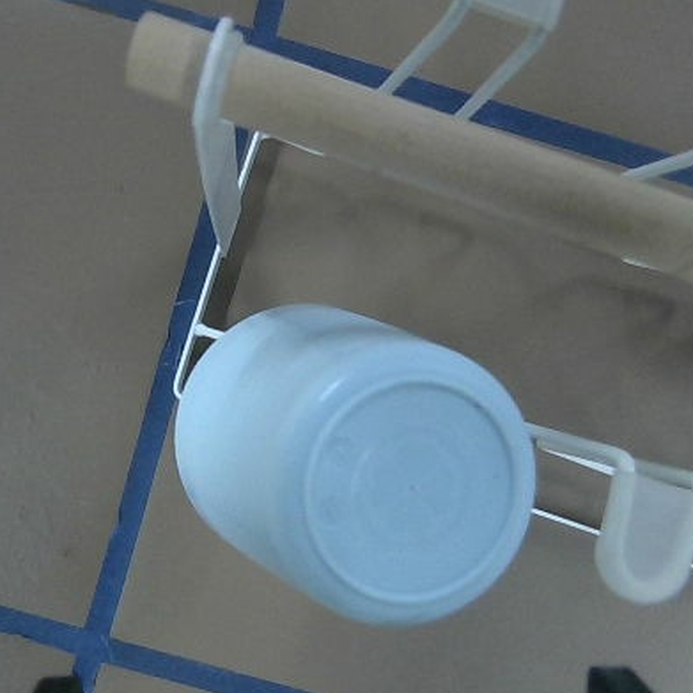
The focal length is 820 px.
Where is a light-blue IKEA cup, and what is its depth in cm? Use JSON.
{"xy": [350, 451], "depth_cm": 16.0}
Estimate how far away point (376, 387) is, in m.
0.160
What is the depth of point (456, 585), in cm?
16.5
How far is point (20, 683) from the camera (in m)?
0.318
